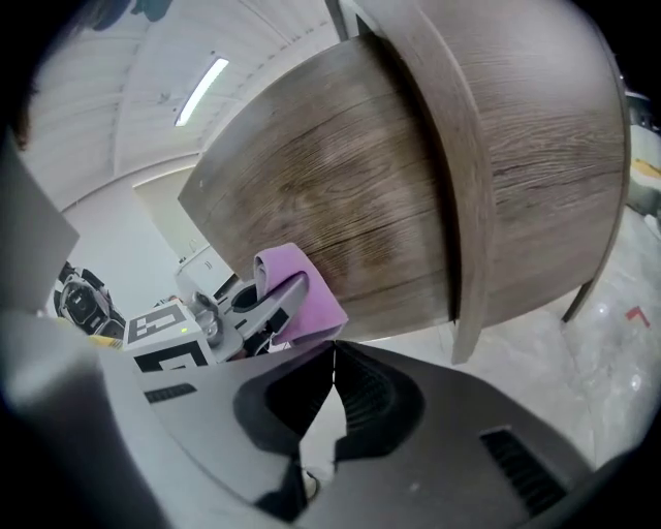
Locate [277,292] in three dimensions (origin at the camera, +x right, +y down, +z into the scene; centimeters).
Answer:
(-6.0, 3.0, 15.7)

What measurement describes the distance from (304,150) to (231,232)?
0.542 feet

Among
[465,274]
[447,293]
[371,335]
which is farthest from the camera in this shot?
[371,335]

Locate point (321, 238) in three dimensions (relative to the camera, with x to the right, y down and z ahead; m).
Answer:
(-0.017, -0.034, 0.201)

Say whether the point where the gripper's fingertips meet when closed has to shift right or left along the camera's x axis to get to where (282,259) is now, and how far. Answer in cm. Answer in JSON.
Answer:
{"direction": "left", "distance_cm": 5.1}

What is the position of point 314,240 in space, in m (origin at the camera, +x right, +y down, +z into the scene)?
(-0.026, -0.032, 0.204)

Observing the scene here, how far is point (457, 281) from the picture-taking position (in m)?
0.199

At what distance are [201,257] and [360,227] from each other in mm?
2669

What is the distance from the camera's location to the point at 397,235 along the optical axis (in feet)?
0.601

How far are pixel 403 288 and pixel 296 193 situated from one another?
0.202 meters

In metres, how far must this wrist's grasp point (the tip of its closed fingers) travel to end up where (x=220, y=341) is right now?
0.094

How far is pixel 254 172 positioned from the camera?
0.160m

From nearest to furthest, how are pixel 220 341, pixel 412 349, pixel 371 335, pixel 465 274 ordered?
1. pixel 220 341
2. pixel 465 274
3. pixel 371 335
4. pixel 412 349

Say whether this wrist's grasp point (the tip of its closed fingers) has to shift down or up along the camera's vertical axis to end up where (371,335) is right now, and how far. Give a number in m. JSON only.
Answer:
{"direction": "down", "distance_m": 0.101}

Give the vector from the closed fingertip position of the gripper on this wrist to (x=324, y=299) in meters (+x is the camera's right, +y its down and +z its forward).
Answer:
(-0.006, -0.005, 0.105)

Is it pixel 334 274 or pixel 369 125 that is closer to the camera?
pixel 369 125

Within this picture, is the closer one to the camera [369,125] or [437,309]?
[369,125]

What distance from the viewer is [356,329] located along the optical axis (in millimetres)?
309

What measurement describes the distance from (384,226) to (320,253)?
92mm

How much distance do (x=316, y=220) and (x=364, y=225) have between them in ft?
0.191

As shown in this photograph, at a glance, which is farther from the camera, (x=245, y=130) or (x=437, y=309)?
(x=437, y=309)

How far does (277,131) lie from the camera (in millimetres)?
132

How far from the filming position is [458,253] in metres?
0.166

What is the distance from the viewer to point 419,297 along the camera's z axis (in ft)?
0.769

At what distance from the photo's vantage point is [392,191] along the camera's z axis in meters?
0.155

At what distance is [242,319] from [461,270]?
0.834 feet

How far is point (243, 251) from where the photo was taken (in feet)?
0.774
